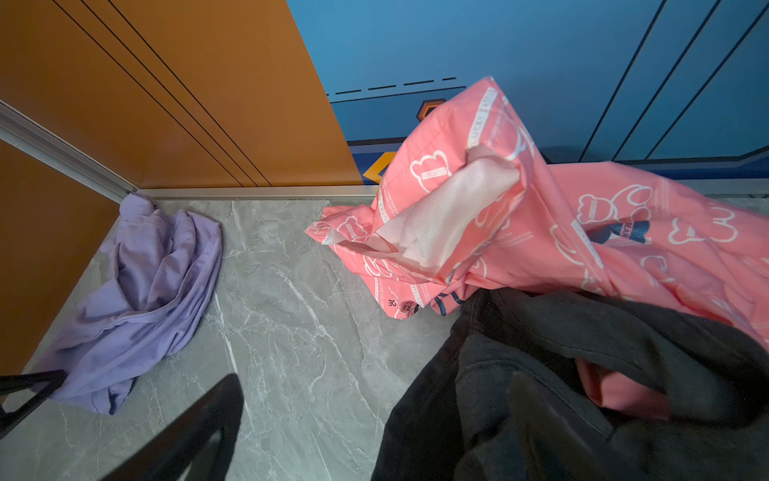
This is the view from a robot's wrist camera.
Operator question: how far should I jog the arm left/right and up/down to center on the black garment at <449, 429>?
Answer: Right by 4.9 cm, down by 10.0 cm
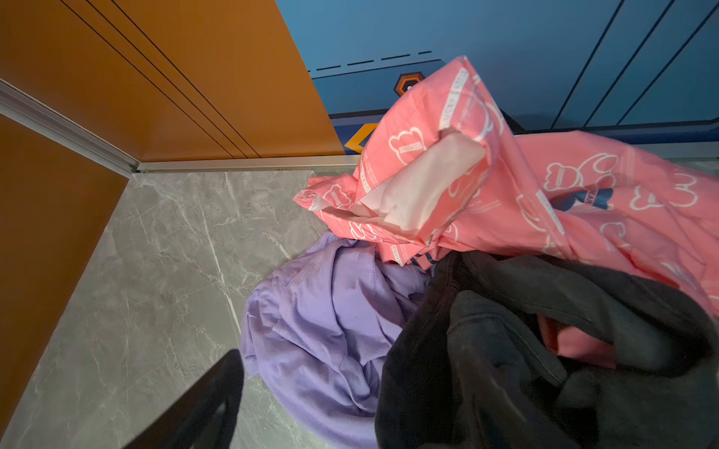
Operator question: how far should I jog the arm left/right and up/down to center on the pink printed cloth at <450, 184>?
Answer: Right by 6.6 cm, up by 3.2 cm
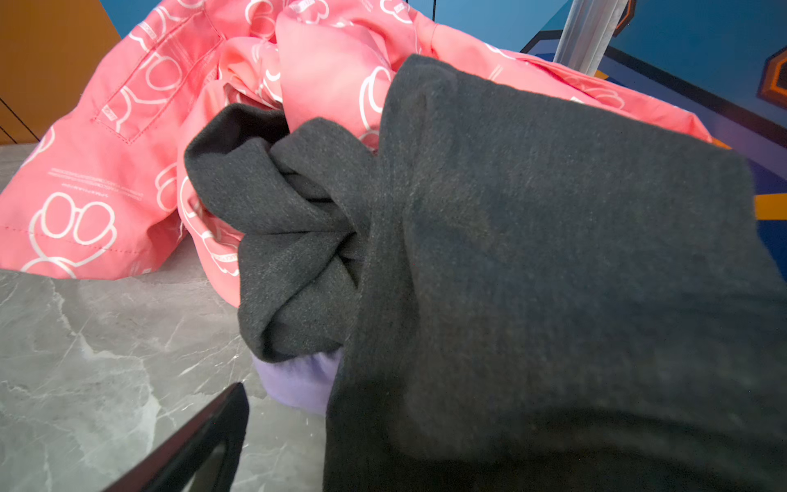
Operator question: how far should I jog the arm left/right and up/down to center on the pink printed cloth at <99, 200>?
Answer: Left by 17.6 cm, up by 3.0 cm
